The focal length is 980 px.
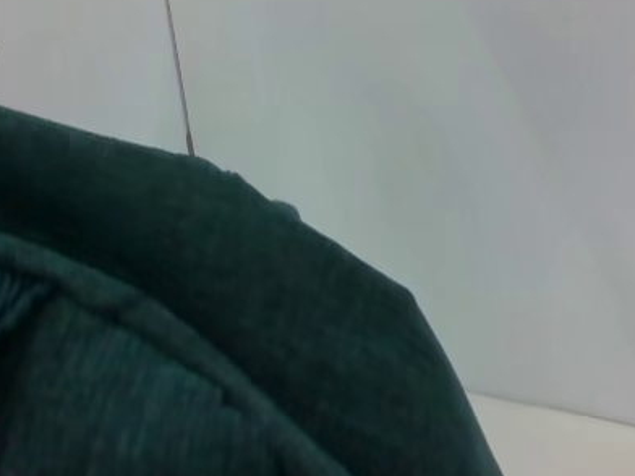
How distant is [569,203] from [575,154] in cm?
2.3

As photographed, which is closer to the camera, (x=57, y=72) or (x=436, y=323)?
(x=436, y=323)

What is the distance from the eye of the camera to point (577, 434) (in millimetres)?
494

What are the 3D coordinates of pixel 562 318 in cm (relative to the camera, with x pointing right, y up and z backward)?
(12.0, -4.0, -48.8)

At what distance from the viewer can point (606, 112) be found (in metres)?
0.444

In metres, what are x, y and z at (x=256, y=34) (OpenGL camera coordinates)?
(-0.036, 0.119, -0.583)

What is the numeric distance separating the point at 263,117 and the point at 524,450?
0.810 ft

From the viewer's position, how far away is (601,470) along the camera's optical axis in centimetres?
46.2

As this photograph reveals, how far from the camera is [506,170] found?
1.596 feet

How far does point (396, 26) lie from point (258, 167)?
141 mm

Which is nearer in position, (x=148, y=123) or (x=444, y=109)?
(x=444, y=109)

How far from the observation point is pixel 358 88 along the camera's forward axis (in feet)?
1.764

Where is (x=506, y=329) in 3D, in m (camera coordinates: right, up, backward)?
(0.098, -0.048, -0.513)

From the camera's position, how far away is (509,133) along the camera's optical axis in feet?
1.576

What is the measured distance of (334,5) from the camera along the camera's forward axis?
53.5cm

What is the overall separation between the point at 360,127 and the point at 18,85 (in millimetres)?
370

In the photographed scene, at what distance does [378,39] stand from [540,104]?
0.099 m

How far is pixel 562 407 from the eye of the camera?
0.508 m

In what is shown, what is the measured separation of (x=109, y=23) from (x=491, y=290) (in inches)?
13.35

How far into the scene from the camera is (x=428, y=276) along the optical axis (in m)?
0.539
